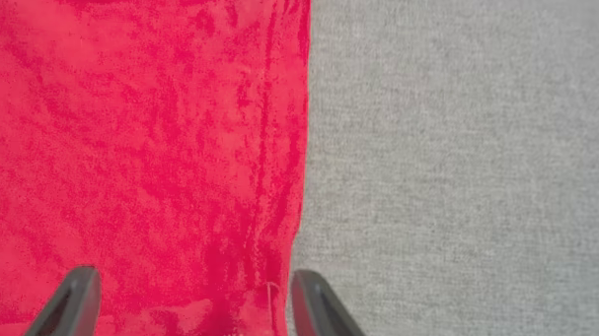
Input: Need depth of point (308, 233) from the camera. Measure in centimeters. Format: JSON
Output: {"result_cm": 19.2}
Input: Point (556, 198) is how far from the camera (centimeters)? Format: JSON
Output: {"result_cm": 22.0}
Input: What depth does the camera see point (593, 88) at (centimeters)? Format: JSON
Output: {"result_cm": 25.2}
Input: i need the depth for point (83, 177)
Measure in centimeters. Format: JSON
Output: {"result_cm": 18.4}
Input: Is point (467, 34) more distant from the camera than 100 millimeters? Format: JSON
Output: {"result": true}
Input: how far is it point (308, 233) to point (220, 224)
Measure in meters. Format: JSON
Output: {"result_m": 0.034}
